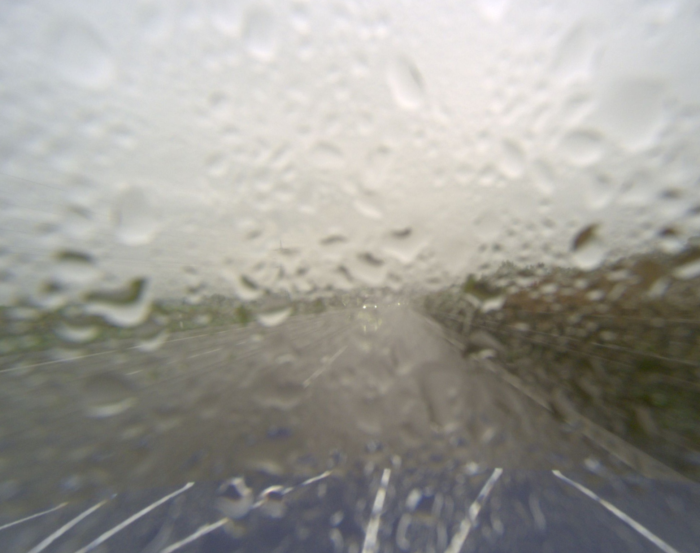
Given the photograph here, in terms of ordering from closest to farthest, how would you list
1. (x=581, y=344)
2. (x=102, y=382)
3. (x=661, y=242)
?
(x=581, y=344) → (x=102, y=382) → (x=661, y=242)

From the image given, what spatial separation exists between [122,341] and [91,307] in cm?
854

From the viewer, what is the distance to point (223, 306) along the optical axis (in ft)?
126

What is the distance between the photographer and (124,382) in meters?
7.77

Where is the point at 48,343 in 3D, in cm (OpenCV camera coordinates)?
(-1336, 310, 1629)

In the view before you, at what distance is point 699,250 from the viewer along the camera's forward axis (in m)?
27.8

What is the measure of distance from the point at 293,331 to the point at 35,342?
11.1m

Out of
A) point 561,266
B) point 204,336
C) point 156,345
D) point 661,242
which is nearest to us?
point 156,345

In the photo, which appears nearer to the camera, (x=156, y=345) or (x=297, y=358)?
(x=297, y=358)

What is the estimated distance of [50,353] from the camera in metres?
14.3

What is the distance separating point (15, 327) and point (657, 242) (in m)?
53.7

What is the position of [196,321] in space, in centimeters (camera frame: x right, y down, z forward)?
(-1255, 388, 2878)

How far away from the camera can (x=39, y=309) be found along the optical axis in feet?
66.0

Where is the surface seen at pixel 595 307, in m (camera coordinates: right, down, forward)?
(4.67, 0.57, 5.71)

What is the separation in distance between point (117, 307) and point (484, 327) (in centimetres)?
2632

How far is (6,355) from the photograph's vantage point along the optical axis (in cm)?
1323

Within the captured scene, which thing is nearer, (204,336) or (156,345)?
(156,345)

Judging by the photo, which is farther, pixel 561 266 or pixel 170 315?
pixel 561 266

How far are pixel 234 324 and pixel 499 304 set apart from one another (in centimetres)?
2322

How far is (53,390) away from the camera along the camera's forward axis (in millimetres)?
7420

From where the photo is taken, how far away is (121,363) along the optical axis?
421 inches

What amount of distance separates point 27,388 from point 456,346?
11000 mm

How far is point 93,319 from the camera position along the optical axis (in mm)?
20920
